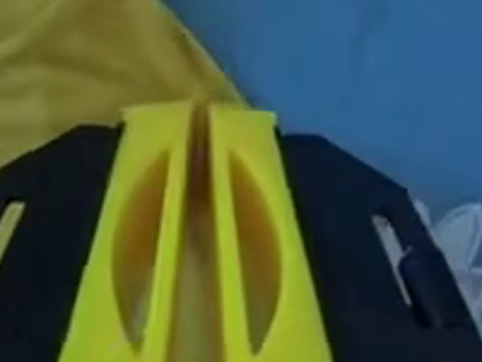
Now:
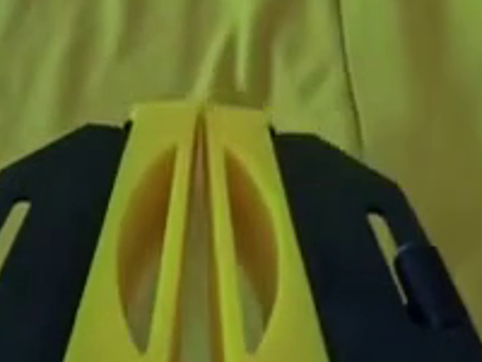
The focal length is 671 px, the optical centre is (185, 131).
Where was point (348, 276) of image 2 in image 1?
on the gripper
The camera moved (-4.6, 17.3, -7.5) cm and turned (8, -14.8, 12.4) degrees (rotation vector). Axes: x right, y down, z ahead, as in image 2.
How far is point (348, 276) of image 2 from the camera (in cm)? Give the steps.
Match in image 1: it moves with the camera, so can't triangulate
Depth: about 8.5 cm
